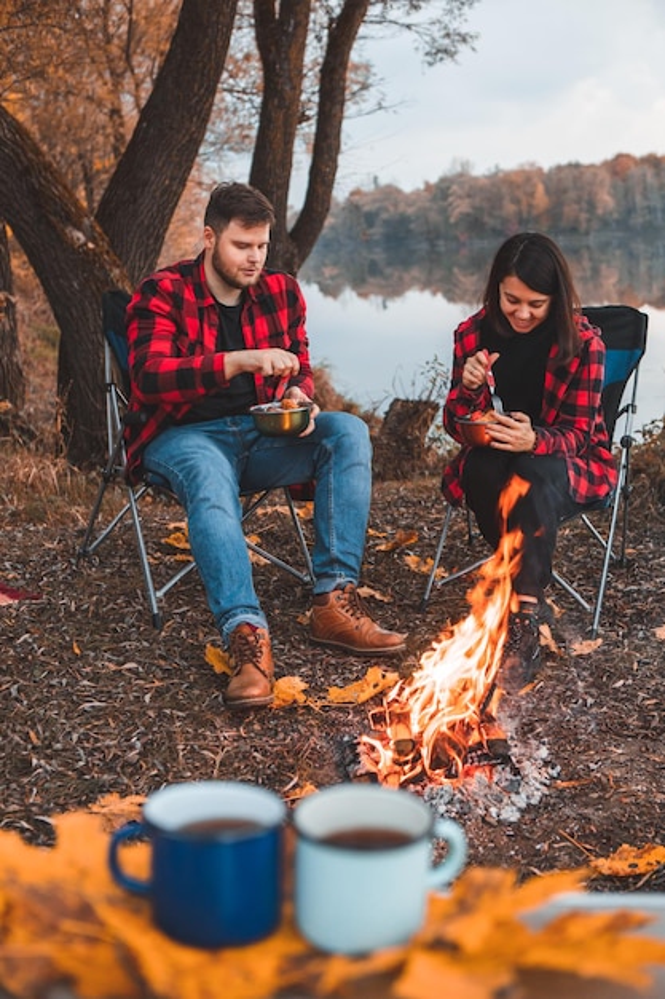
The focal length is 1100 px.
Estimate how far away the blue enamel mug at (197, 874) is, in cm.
89.2
